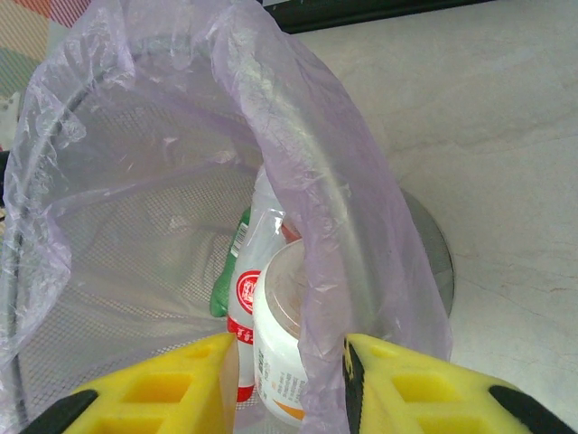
Report the depth value at the white bottle at x=278, y=339. Use millimeters. Roughly is fine. Reply in plain English.

Close to 144 mm.

From the camera, how far is the spot at x=167, y=131? Use millimeters. Roughly is fine. Reply in plain English.

Roughly 236 mm from the viewpoint.

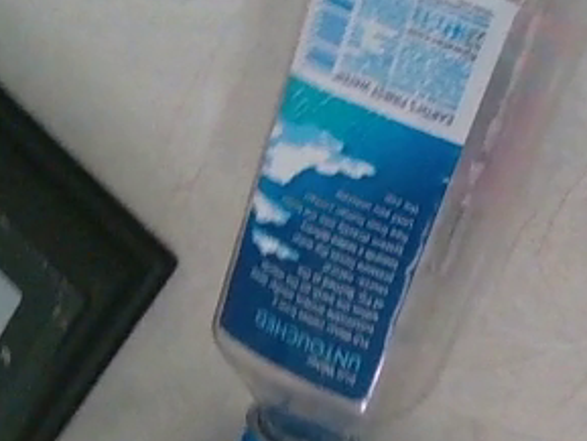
Report the depth value at the big bottle at x=393, y=159. Use millimeters. Roughly is fine. Reply in plain English.

Close to 162 mm.

From the camera, how far is the spot at x=525, y=165? Use millimeters. Roughly is fine. Reply in plain English.

Roughly 203 mm from the viewpoint.

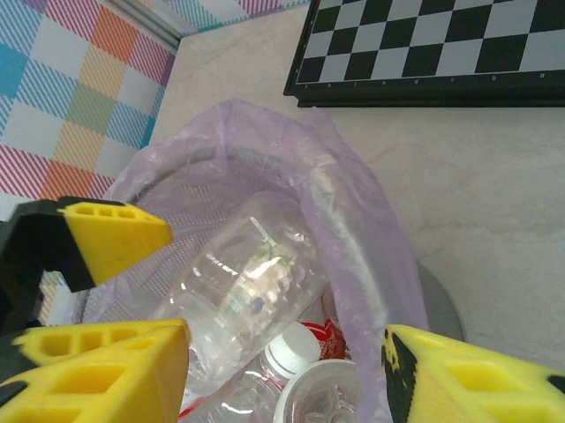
Report the depth value at the spot at x=131, y=77. Use millimeters. Roughly is fine. Reply in plain English.

Close to 810 mm.

From the camera, how far is the spot at x=252, y=166? Use millimeters. Roughly is fine. Reply in plain English.

Roughly 179 mm from the viewpoint.

